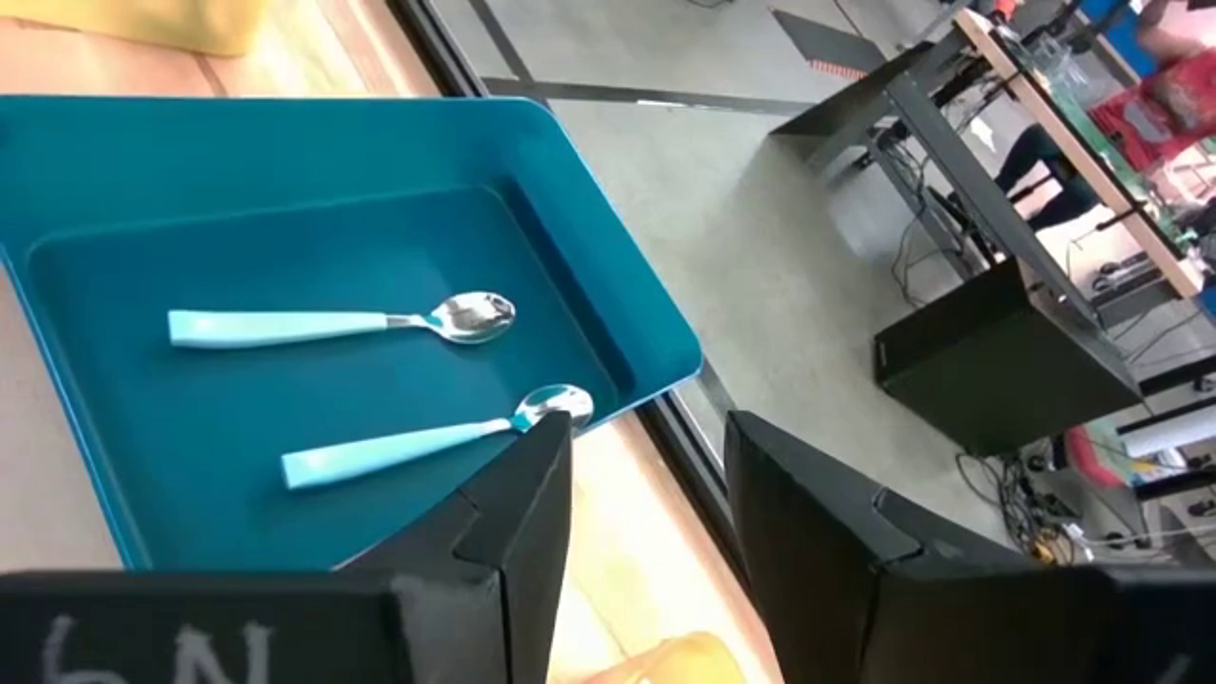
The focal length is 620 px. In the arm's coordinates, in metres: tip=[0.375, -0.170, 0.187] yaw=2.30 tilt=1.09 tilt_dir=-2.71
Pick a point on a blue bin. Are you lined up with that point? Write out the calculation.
Blue bin: at (114, 206)
Spot straight below the gripper: (387, 638)
Gap right in the image ≈ -0.150 m
Gap up in the image ≈ 0.142 m
Image right, in the arm's axes = (cos(yaw), sin(yaw)) = (cos(2.30), sin(2.30)) = (-0.666, 0.746)
Image up, in the arm's axes = (-sin(yaw), cos(yaw)) = (-0.746, -0.666)
Move = gap right × image right + gap up × image up = -0.150 × (-0.666, 0.746) + 0.142 × (-0.746, -0.666) = (-0.006, -0.206) m
New position = tip + move = (0.375, -0.170) + (-0.006, -0.206) = (0.369, -0.376) m
Length of the move = √((-0.006)² + (-0.206)²) = 0.206 m
Lined up (within 0.02 m)? 0.206 ≥ 0.02, so no
